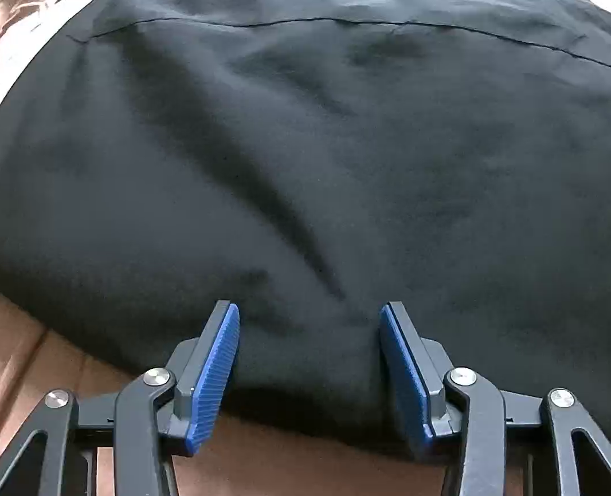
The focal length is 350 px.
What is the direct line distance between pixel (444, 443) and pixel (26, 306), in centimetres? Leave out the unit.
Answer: 17.0
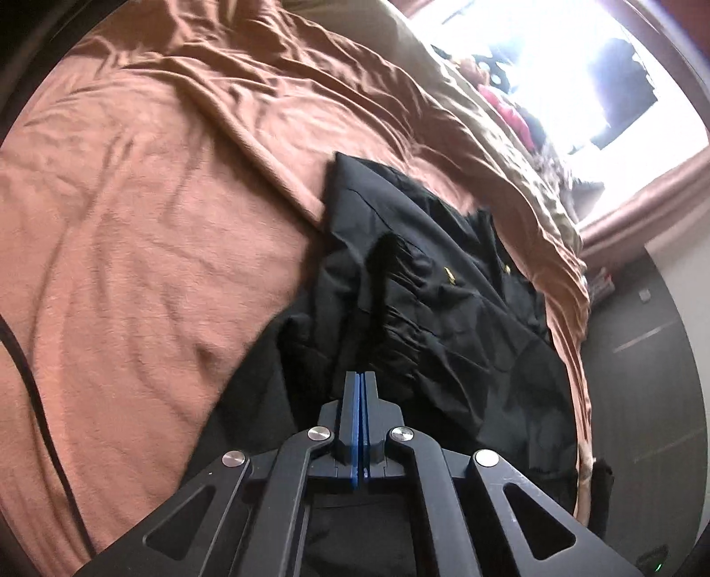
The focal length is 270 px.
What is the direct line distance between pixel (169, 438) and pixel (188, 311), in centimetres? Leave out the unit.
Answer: 6.1
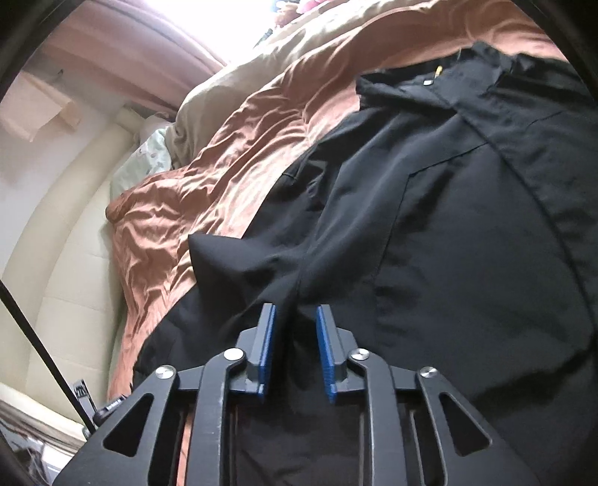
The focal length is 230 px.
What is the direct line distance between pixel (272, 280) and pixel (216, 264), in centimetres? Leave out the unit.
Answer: 9.5
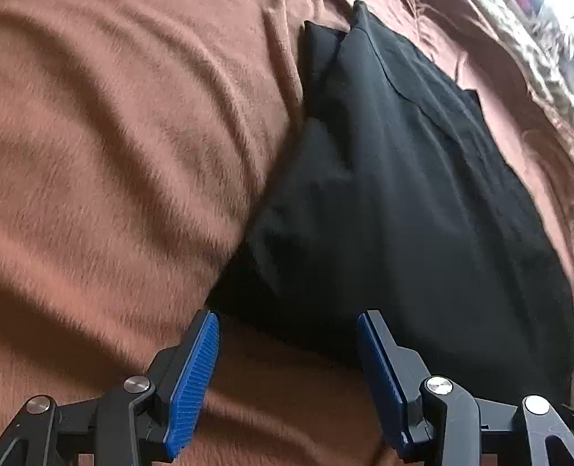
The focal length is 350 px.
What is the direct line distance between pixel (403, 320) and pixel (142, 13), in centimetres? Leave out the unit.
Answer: 22.4
